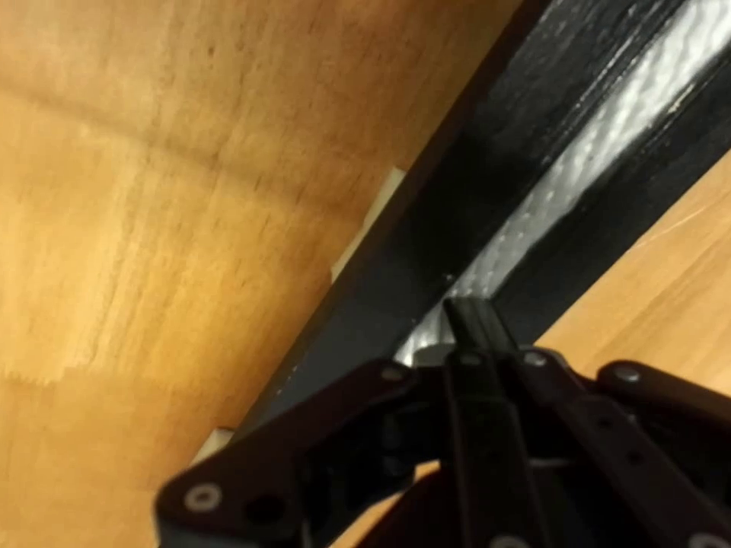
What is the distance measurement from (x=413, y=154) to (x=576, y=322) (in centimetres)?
12.2

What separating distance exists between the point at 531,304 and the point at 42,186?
0.169m

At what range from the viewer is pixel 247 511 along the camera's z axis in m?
0.084

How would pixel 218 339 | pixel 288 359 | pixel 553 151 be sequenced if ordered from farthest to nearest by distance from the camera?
pixel 218 339
pixel 288 359
pixel 553 151

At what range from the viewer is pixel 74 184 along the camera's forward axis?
0.640 ft

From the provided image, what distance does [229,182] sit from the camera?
200 millimetres

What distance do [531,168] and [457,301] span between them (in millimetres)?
44

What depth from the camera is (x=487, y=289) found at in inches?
6.46

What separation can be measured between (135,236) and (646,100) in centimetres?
17.4

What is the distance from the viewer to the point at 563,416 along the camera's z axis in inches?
3.91

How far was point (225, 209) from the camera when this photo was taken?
20.7 cm

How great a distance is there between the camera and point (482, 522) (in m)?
0.071

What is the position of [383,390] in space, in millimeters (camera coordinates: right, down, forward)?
(4, 24, 114)

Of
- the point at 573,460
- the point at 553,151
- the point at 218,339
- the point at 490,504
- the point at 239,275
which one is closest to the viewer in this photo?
the point at 490,504

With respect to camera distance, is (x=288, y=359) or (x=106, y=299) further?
(x=106, y=299)

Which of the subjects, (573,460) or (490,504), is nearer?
(490,504)

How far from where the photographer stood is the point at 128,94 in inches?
6.99

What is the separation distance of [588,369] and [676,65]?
191 mm

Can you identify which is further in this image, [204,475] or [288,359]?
[288,359]

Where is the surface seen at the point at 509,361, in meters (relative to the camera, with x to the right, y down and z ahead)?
(0.033, 0.020, 0.128)

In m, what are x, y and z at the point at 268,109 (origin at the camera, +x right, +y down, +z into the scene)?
(-0.032, -0.054, 0.184)

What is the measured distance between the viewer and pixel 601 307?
25.8 cm

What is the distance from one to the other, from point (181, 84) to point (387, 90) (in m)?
0.065
